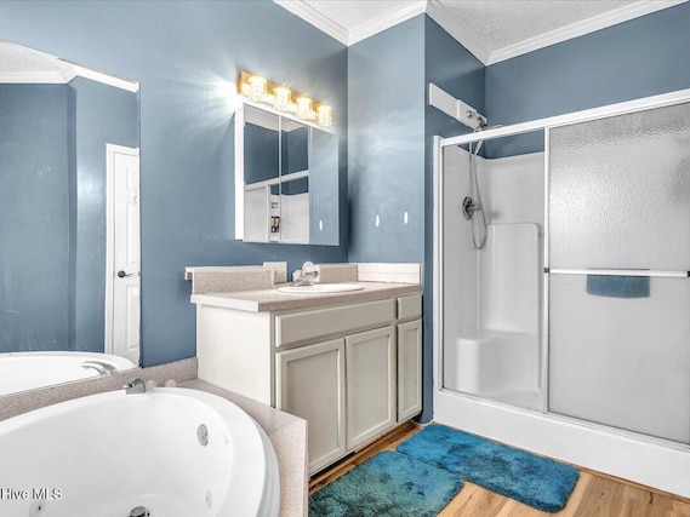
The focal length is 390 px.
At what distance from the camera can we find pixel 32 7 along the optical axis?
1450 millimetres

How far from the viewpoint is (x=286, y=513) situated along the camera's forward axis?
1.04m

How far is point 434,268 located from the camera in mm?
2587

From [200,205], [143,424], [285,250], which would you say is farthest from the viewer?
[285,250]

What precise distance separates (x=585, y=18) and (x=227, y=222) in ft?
9.29

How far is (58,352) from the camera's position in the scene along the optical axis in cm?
154

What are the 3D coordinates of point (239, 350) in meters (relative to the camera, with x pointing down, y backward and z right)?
(0.41, -1.73, -0.47)

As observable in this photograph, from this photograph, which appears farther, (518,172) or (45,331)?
(518,172)

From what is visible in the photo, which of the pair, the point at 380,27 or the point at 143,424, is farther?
the point at 380,27

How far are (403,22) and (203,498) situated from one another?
283 cm

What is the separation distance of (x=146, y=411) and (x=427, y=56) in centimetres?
253

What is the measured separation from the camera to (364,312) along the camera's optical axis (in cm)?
206

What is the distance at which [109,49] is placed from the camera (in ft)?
5.44

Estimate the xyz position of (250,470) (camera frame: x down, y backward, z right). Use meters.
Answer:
(0.56, -1.03, -0.25)

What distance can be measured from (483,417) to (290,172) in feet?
6.20

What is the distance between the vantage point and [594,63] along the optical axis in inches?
112

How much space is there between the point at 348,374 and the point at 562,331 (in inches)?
46.3

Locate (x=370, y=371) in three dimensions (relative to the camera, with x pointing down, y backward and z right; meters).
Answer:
(0.61, -2.12, 0.14)

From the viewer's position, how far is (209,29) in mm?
2028

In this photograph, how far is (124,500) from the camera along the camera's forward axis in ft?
4.54

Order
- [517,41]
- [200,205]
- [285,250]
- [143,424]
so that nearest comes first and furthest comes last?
[143,424]
[200,205]
[285,250]
[517,41]

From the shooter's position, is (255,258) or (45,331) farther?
(255,258)

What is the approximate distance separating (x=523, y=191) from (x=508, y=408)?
172cm
